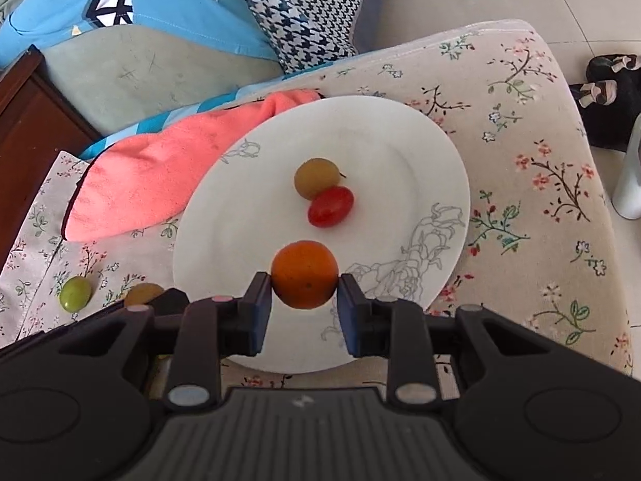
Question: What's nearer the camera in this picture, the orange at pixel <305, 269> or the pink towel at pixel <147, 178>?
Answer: orange

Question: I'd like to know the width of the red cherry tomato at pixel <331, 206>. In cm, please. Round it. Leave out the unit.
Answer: 2

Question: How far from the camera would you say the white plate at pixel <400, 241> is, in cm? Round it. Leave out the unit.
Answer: 22

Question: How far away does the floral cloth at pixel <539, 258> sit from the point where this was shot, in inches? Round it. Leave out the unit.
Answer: 7

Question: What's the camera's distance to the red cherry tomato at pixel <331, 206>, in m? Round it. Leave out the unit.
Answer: 0.24

